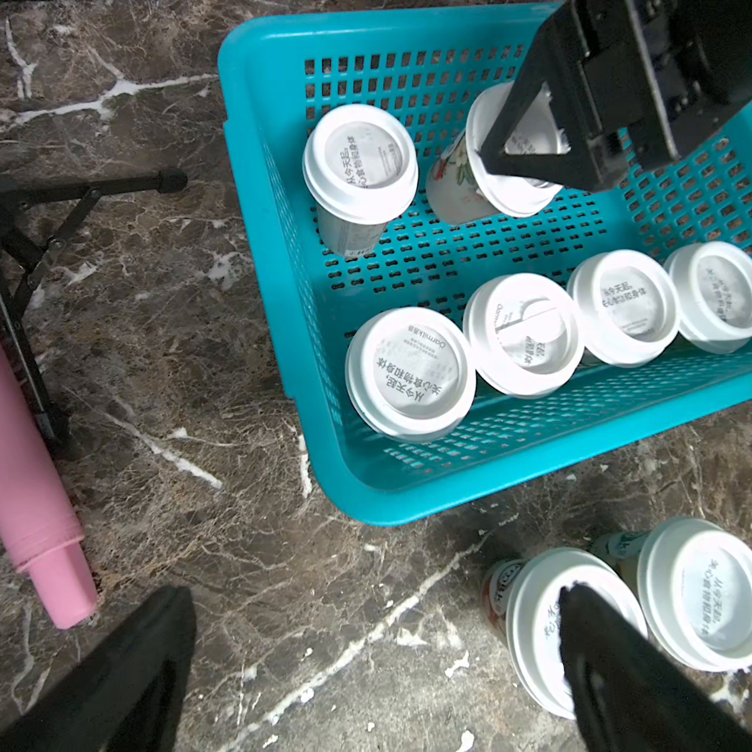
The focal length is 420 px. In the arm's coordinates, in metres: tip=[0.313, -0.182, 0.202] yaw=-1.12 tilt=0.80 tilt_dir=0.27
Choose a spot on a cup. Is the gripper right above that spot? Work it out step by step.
Cup: pixel (358, 155)
Going straight down, the gripper lands at: (321, 545)
Offset right in the image ≈ 0.009 m
Offset up in the image ≈ 0.212 m
Image right, in the arm's axes = (cos(yaw), sin(yaw)) = (cos(-1.12), sin(-1.12)) = (0.436, -0.900)
Image up, in the arm's axes = (-sin(yaw), cos(yaw)) = (0.900, 0.436)
Move = offset right · image right + offset up · image up = 0.009 · (0.436, -0.900) + 0.212 · (0.900, 0.436) = (0.195, 0.084) m
New position = tip + move = (0.313, -0.182) + (0.195, 0.084) = (0.508, -0.098) m
Distance to move = √(0.195² + 0.084²) = 0.212 m
Lined up (within 0.02 m)? 0.212 ≥ 0.02, so no
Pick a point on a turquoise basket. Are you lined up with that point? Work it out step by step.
Turquoise basket: pixel (405, 61)
Going straight down, the gripper lands at: (321, 545)
Offset right in the image ≈ 0.037 m
Offset up in the image ≈ 0.279 m
Image right, in the arm's axes = (cos(yaw), sin(yaw)) = (cos(-1.12), sin(-1.12)) = (0.436, -0.900)
Image up, in the arm's axes = (-sin(yaw), cos(yaw)) = (0.900, 0.436)
Move = offset right · image right + offset up · image up = 0.037 · (0.436, -0.900) + 0.279 · (0.900, 0.436) = (0.267, 0.088) m
New position = tip + move = (0.313, -0.182) + (0.267, 0.088) = (0.580, -0.094) m
Distance to move = √(0.267² + 0.088²) = 0.281 m
Lined up (within 0.02 m)? 0.281 ≥ 0.02, so no
